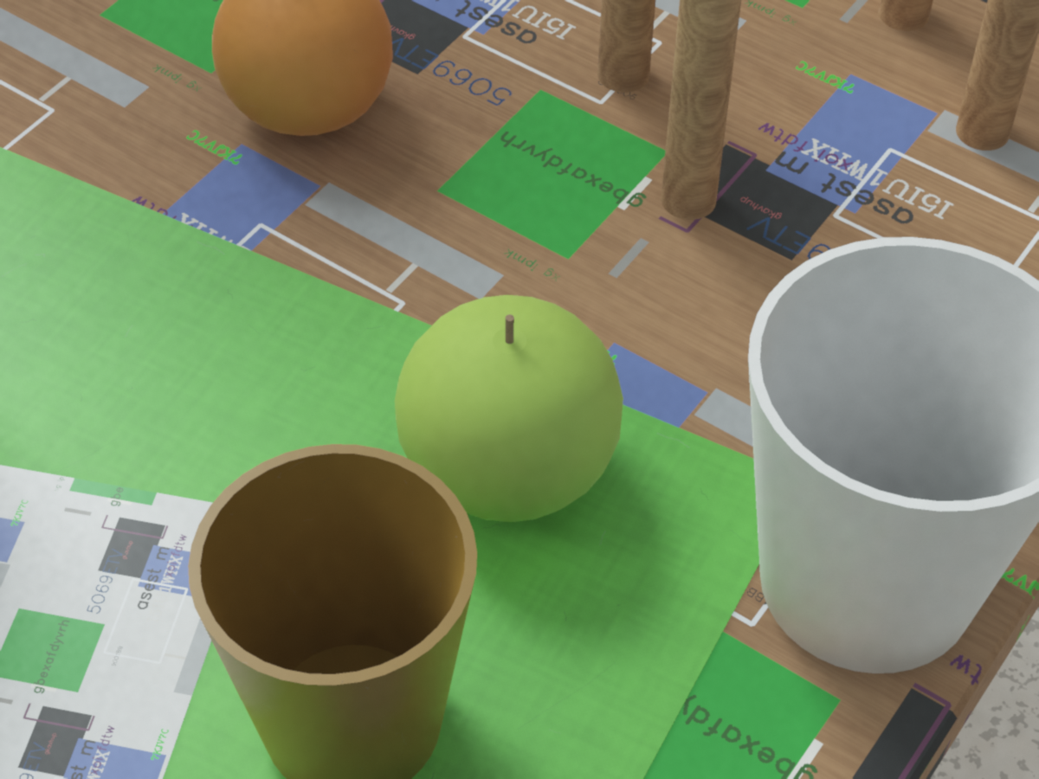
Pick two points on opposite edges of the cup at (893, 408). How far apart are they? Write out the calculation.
True span ≈ 12.6 cm
Opposite edges: (893, 237), (893, 672)
Apparent span = 672 - 237 = 435 px
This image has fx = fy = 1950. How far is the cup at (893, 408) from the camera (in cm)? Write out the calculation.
Depth = focal length × true span / apparent span = 1950 × 12.6 / 435 = 56.5 cm
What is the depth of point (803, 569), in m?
0.532
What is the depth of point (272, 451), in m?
0.613
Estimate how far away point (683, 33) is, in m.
0.617
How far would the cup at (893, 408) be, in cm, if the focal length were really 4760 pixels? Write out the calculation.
Depth = focal length × true span / apparent span = 4760 × 12.6 / 435 = 137.9 cm
